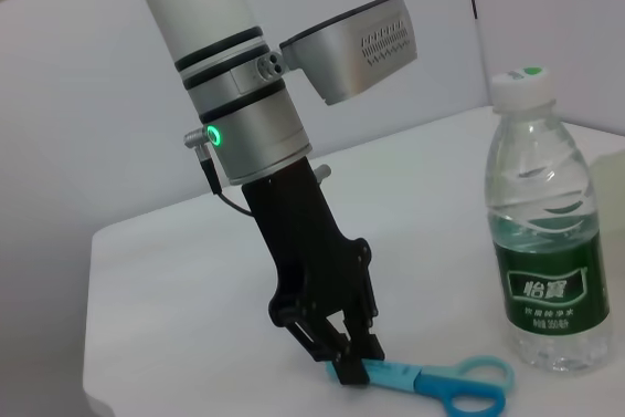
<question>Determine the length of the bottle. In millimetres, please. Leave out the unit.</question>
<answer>181</answer>
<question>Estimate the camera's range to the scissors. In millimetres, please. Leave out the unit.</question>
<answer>414</answer>
